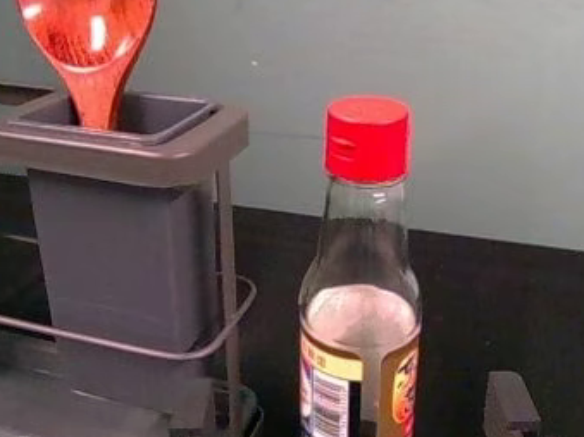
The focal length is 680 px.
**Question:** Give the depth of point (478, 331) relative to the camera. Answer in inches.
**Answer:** Roughly 16.2 in.

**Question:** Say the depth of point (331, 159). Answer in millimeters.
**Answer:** 233 mm or so.

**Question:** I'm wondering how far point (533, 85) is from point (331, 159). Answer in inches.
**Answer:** They're about 22.8 in apart.

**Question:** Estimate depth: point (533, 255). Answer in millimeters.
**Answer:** 483 mm.

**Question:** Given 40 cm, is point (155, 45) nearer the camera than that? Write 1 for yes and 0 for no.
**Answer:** 0

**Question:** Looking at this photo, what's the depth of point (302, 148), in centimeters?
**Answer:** Estimated at 85.5 cm.

